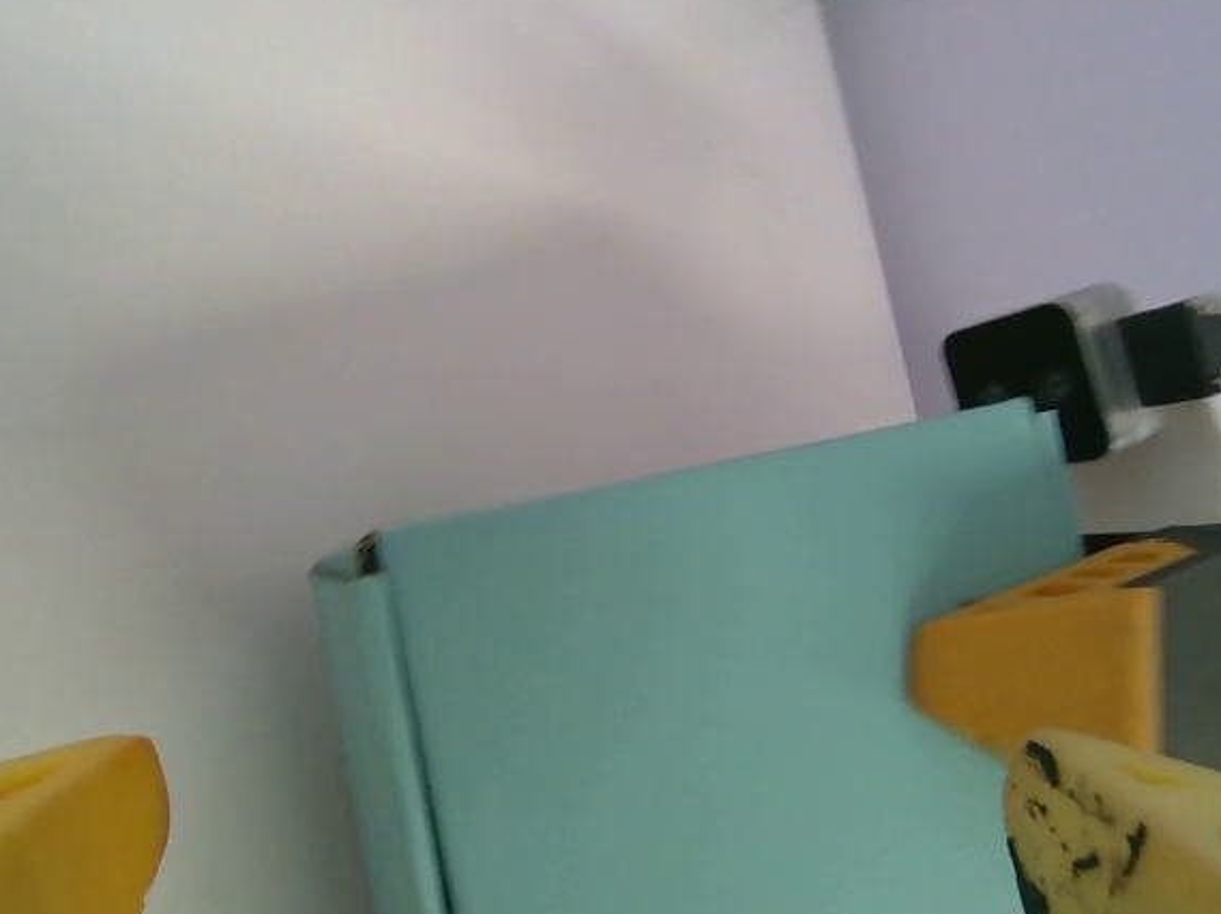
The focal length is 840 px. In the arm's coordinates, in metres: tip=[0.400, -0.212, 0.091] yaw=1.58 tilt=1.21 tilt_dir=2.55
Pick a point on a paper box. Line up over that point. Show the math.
Paper box: pixel (707, 702)
Where the gripper would land: (380, 786)
Offset right in the picture ≈ 0.041 m
Offset up in the picture ≈ 0.014 m
Picture right, in the arm's axes = (cos(yaw), sin(yaw)) = (cos(1.58), sin(1.58)) = (-0.009, 1.000)
Picture up, in the arm's axes = (-sin(yaw), cos(yaw)) = (-1.000, -0.009)
Move = offset right × picture right + offset up × picture up = 0.041 × (-0.009, 1.000) + 0.014 × (-1.000, -0.009) = (-0.014, 0.041) m
New position = tip + move = (0.400, -0.212) + (-0.014, 0.041) = (0.386, -0.171) m
Distance to move = √((-0.014)² + 0.041²) = 0.043 m
Lined up already (within 0.02 m)? 0.043 ≥ 0.02, so no
